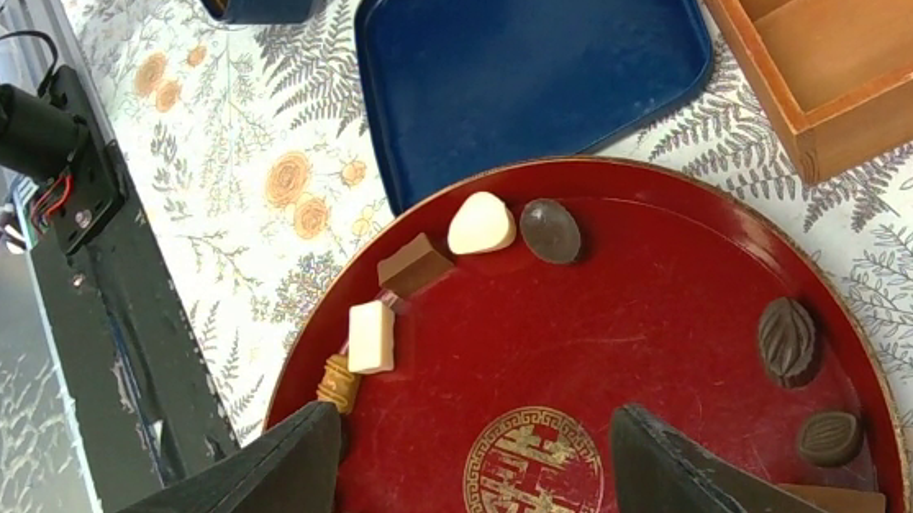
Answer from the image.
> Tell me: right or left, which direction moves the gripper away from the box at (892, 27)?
left
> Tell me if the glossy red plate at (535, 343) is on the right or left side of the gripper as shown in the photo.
right
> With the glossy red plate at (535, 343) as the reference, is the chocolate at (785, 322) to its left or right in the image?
right
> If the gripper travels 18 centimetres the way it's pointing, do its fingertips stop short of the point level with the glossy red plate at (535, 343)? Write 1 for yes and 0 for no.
0
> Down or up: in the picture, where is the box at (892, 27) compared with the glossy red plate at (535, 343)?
up
